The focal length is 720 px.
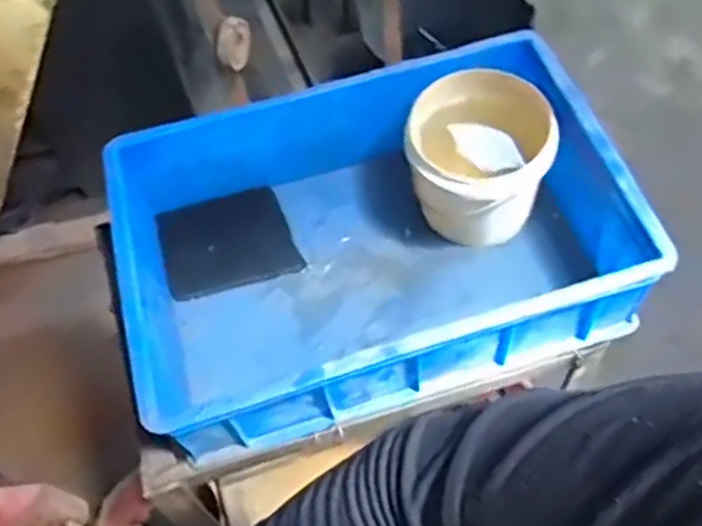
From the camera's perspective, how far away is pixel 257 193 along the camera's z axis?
0.909 metres

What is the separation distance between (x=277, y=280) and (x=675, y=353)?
103.9 cm

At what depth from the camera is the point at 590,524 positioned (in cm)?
23.9

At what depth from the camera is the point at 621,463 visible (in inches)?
9.31

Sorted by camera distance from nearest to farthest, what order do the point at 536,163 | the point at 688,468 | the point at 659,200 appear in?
the point at 688,468
the point at 536,163
the point at 659,200

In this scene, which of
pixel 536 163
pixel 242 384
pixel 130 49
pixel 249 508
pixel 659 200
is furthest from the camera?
pixel 659 200

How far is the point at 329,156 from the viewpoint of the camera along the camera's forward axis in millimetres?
892

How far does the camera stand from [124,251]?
0.726 m

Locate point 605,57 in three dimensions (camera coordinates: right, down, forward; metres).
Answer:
(0.620, -0.500, 1.748)

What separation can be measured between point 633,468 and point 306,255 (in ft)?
2.192

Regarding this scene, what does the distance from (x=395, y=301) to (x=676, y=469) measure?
628 mm

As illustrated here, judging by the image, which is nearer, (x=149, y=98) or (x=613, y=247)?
(x=613, y=247)

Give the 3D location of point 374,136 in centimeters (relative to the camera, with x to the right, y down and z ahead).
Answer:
(2.9, -15.6, 88.5)

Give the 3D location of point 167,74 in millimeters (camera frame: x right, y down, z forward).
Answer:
(-364, -376, 1440)

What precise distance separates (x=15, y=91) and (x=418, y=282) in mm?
805

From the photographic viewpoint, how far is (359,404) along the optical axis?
0.750 metres

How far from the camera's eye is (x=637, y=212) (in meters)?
0.709

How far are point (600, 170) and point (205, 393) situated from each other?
19.59 inches

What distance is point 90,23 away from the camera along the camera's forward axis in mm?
1237

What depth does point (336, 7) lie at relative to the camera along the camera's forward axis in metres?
1.898

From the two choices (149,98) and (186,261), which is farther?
(149,98)

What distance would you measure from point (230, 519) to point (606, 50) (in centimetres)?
138.5

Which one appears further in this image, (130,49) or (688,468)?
(130,49)
